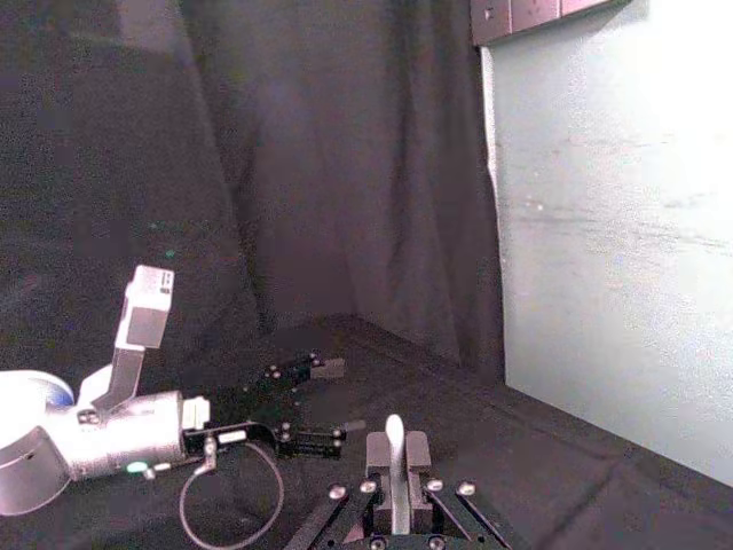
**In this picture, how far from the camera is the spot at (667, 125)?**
The depth at the spot at (667, 125) is 625 mm.

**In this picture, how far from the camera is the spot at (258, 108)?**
The depth at the spot at (258, 108) is 760 mm.

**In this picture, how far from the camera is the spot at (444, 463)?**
The depth at the spot at (444, 463) is 468 mm.

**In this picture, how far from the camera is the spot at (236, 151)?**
The depth at the spot at (236, 151) is 764 mm.

